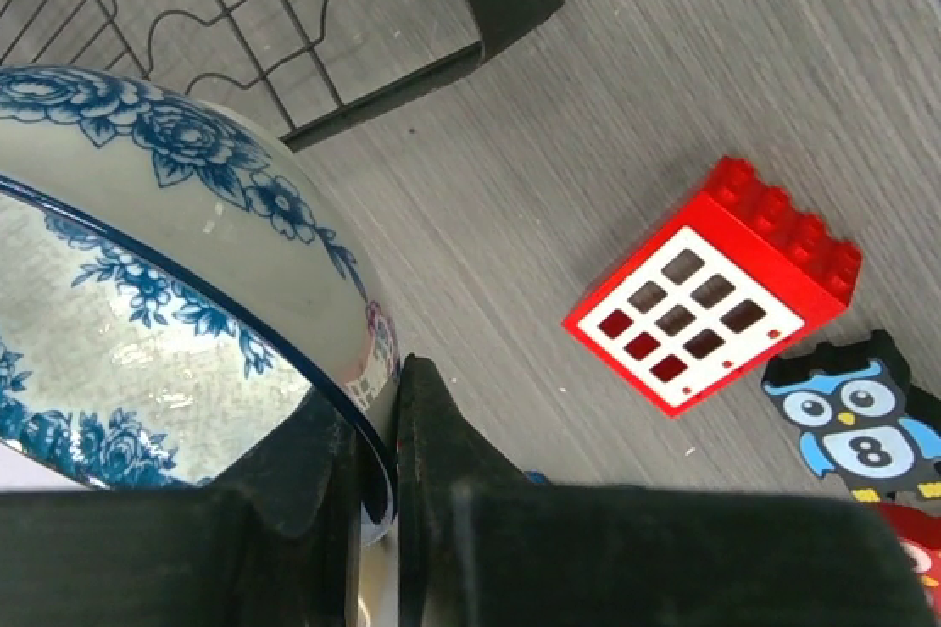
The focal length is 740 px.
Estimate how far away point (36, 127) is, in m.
0.096
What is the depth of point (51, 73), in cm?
11.0
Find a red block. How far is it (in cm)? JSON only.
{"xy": [740, 278], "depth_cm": 26.4}
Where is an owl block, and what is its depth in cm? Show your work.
Position in the image: (880, 427)
Endpoints: (826, 343), (910, 492)
Size in pixels = √((910 - 826)² + (492 - 343)²) = 171 px
True size ≈ 6.8 cm
Depth = focal length × true size / size in pixels = 740 × 6.8 / 171 = 29.4 cm
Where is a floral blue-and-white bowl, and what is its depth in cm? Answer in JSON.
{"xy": [80, 253], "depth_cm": 17.3}
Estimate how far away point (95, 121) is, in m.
0.100
